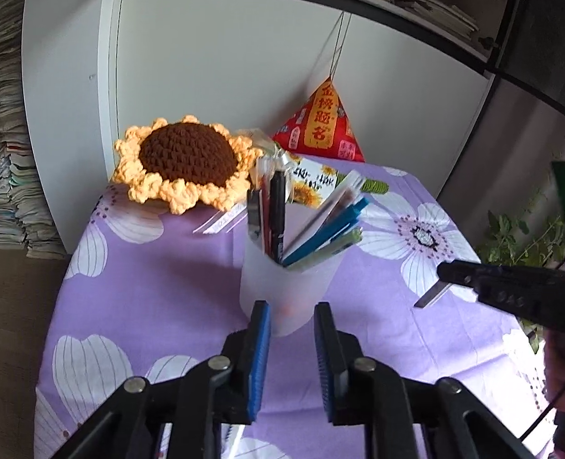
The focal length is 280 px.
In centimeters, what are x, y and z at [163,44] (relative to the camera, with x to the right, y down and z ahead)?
(-26.8, -41.1, 48.0)

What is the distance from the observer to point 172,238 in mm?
304

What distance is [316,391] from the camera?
20.5 cm

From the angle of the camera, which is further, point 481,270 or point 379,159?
point 379,159

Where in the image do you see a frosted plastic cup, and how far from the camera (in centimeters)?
(283,281), 18.6 centimeters

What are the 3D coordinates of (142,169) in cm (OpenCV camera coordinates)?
(-17.3, -7.5, 31.0)

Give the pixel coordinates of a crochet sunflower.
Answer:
(187, 165)

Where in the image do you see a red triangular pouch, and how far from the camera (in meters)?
[321,126], 0.558 meters

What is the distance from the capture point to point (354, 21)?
1.670 ft

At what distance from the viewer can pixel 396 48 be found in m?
0.561

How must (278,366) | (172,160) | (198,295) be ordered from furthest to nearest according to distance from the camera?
(172,160) > (198,295) > (278,366)

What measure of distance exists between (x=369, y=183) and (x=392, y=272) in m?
0.181

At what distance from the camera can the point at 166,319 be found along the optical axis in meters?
0.229

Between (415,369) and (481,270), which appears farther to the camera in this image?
(415,369)

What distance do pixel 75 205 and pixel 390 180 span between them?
813mm

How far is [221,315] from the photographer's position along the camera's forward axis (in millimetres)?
245

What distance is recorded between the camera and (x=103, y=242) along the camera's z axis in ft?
0.905

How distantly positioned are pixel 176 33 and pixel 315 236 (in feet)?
1.869

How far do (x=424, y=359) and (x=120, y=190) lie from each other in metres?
0.432

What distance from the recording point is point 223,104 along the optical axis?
24.13 inches
